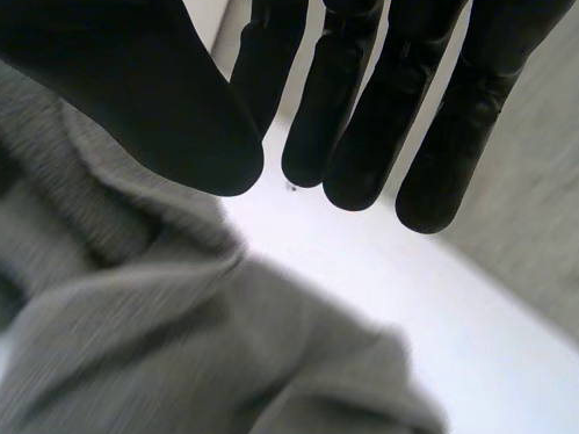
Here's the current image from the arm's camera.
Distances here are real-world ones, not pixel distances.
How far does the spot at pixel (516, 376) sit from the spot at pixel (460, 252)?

Taking depth into account, the spot at pixel (460, 252) and the spot at pixel (516, 376) are 21.4 cm apart.

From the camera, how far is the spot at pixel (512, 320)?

Measured from the camera, the spot at pixel (512, 320) is 59.1 cm away.

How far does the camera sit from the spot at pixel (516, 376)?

The camera sees the spot at pixel (516, 376) at a depth of 50.2 cm.

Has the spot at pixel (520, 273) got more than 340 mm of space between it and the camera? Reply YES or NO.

YES

